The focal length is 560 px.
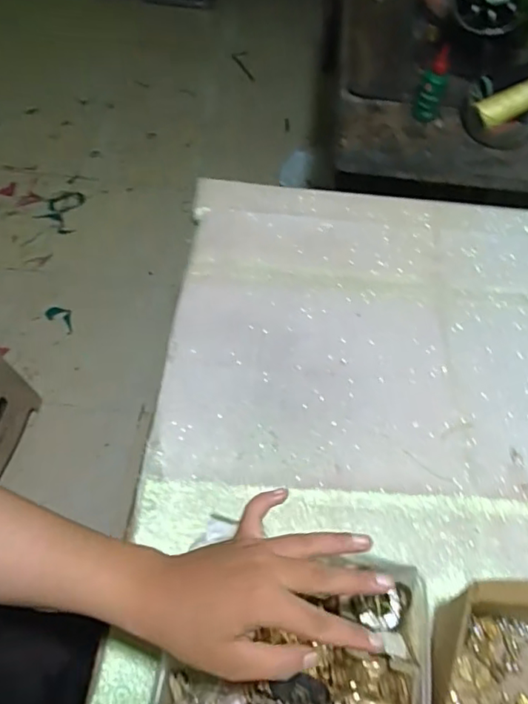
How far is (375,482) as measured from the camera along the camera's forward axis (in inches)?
22.14

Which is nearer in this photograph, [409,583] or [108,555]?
[108,555]

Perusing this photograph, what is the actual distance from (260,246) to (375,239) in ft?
0.500

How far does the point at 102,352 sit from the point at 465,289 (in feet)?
3.470

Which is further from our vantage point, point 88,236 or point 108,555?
point 88,236

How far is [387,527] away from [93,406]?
102.8 centimetres

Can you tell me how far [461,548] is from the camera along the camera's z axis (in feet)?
1.745

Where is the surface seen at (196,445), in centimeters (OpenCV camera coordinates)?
(-6.7, 9.4, 57.9)

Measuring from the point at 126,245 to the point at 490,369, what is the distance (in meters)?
1.302

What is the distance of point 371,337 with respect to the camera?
0.659 meters

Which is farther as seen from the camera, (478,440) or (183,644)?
(478,440)

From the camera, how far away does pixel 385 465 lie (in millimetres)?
573

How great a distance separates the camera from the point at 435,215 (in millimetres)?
754

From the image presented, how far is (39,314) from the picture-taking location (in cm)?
155.4

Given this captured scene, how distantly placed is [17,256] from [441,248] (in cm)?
133.7

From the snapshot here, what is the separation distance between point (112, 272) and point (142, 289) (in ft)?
0.351

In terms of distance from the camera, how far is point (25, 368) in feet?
4.699

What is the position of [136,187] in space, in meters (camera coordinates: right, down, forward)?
(-0.404, -0.526, 1.788)

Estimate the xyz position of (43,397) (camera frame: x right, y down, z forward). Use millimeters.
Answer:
(-535, 107, 1405)

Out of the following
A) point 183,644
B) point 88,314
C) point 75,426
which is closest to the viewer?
point 183,644

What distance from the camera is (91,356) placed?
58.60 inches

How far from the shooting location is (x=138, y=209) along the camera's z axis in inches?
69.44

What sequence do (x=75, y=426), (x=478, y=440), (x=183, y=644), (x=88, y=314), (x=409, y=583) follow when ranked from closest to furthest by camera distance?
1. (x=183, y=644)
2. (x=409, y=583)
3. (x=478, y=440)
4. (x=75, y=426)
5. (x=88, y=314)
